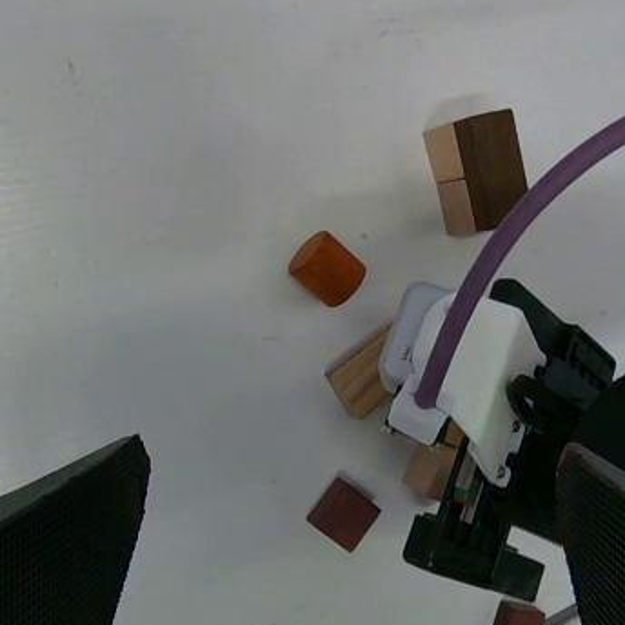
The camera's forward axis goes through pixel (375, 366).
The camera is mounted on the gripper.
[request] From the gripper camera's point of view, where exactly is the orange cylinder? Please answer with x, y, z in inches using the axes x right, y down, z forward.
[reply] (-1.0, -2.0, 14.2)
